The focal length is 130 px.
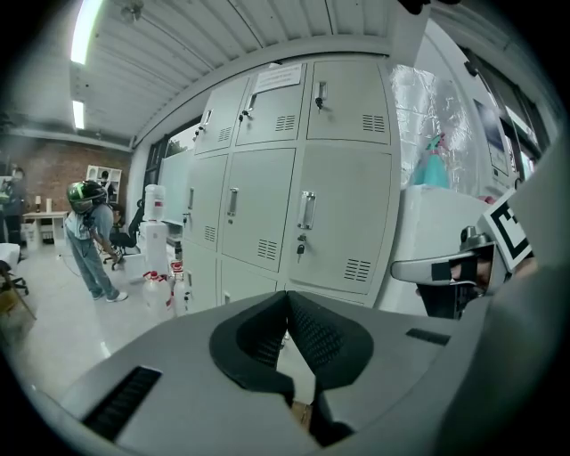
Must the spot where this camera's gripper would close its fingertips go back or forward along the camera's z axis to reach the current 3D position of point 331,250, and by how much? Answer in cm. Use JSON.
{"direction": "forward", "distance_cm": 27.3}

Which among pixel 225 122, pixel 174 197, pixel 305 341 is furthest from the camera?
pixel 174 197

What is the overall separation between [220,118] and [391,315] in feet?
2.83

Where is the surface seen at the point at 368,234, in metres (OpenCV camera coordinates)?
(0.233, 0.026, 0.348)

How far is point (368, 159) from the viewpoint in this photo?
0.34 m

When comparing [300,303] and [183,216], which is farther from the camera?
[183,216]

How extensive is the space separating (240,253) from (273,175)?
12.60 inches

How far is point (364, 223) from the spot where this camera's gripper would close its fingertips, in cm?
32.7

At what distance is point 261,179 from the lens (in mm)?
462

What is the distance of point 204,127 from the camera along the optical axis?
0.58 m

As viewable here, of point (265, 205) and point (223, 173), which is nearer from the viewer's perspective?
point (265, 205)

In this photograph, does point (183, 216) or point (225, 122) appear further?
point (183, 216)

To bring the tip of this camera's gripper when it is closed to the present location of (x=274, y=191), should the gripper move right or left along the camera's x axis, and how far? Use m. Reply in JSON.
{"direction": "left", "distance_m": 0.045}

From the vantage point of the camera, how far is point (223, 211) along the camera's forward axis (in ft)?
1.75

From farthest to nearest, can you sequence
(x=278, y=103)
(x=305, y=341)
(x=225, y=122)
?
(x=225, y=122), (x=278, y=103), (x=305, y=341)

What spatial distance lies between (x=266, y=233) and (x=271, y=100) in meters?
0.55

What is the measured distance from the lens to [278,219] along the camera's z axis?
44.5 cm

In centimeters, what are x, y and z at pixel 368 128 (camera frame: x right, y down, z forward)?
(25.7, -30.3, 32.9)

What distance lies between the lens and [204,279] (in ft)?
2.02

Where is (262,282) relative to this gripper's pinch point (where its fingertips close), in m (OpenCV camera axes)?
(-0.097, 0.162, 0.373)

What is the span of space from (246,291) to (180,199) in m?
2.42

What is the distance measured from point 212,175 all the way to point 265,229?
0.37 metres

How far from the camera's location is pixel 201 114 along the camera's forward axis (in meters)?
1.74

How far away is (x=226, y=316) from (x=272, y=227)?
39.1cm

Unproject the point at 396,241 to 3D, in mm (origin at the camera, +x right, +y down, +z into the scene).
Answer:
(346, 51, 351)

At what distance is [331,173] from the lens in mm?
376

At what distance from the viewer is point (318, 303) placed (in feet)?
0.29
